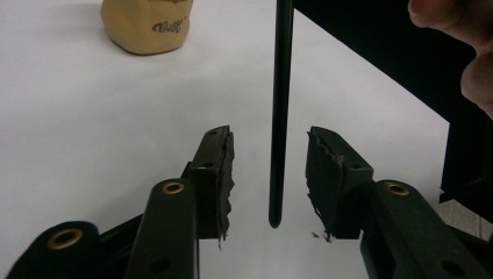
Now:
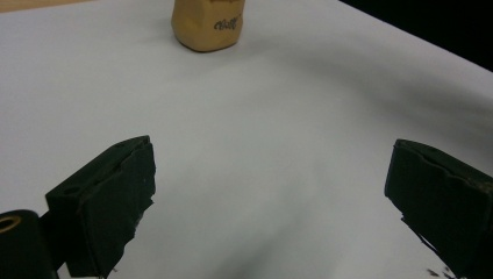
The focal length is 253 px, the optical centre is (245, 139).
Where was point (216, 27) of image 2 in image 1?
[156, 29]
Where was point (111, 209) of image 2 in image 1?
on the gripper
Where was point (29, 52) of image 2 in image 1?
out of view
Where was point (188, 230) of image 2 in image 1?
out of view
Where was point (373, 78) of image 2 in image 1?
[319, 98]
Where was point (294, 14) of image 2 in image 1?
[248, 18]
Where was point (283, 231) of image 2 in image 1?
out of view
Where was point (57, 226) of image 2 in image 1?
on the gripper
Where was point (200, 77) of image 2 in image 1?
[132, 87]
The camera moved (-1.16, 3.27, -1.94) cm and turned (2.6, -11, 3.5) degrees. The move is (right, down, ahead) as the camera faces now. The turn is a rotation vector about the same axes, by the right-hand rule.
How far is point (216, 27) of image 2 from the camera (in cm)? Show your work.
In image 1: (156, 29)
Lens distortion: small
Corrected for the turn = (156, 29) rotated by (-2.6, 11, -3.5) degrees = (203, 51)
Disparity in y = 51 - 27 = 24 px
Pixels from centre = 51 - 139 = -88 px
Depth = (focal length × move down - pixels from centre × move ahead) / disparity = (253 × 3.27 - (-88) × (-1.94)) / 24 = (827.31 - 170.72) / 24 = 656.59 / 24 = 27.4 cm
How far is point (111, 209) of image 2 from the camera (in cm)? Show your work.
In image 1: it moves with the camera, so can't triangulate
Depth by eye ≈ 6.7 cm
